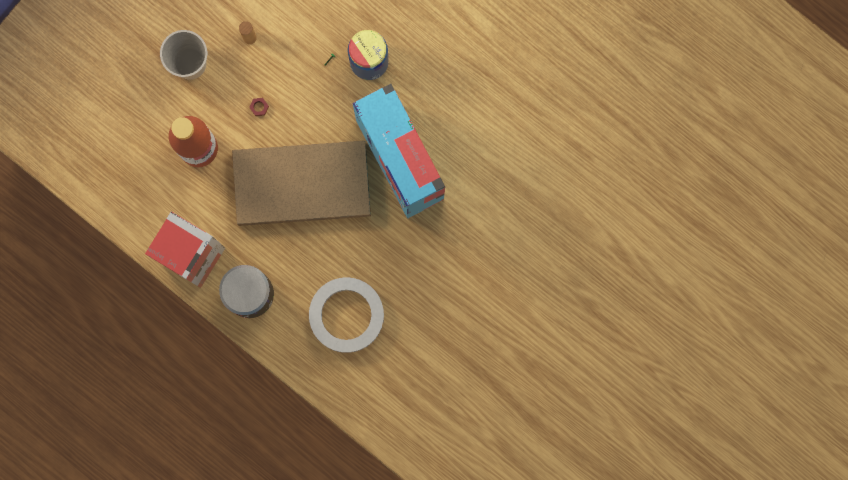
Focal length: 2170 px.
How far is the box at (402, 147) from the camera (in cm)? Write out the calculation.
Real span ≈ 6.8 cm
Opposite edges: (378, 161), (420, 139)
Span in pixels = √((420 - 378)² + (161 - 139)²) = 47 px
Distance from the camera = focal length · real span / span in pixels = 2170 · 6.8 / 47 = 314.0 cm
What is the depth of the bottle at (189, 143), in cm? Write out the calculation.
Real span ≈ 5.8 cm
Opposite edges: (178, 154), (207, 127)
Span in pixels = √((207 - 178)² + (154 - 127)²) = 40 px
Distance from the camera = focal length · real span / span in pixels = 2170 · 5.8 / 40 = 314.6 cm
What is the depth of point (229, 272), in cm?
319.3
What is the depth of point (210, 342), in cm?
411.1
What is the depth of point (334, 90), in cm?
332.6
